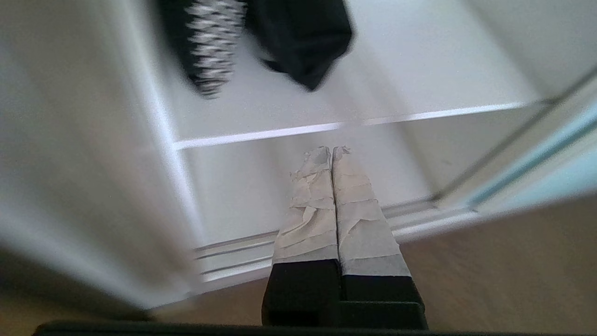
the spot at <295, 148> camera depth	1.00 m.
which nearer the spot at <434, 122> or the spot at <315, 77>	The spot at <315, 77>.
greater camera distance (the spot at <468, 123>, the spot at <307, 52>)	The spot at <468, 123>.
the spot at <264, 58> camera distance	0.51 m.
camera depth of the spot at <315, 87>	0.50 m.
